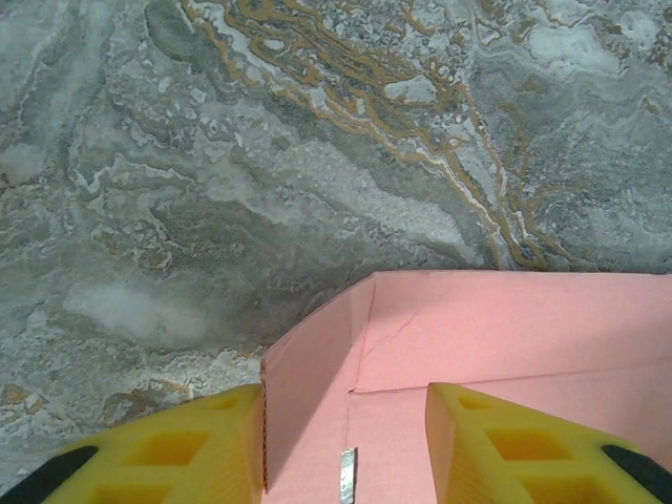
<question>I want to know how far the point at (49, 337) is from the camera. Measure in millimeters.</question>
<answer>99 millimeters</answer>
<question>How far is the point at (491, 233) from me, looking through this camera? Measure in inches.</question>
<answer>5.3 inches</answer>
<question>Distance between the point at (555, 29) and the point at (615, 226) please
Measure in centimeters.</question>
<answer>7.2 centimeters</answer>
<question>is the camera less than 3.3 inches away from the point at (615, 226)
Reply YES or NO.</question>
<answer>NO</answer>
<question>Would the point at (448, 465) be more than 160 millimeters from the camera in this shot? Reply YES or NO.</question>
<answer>NO</answer>
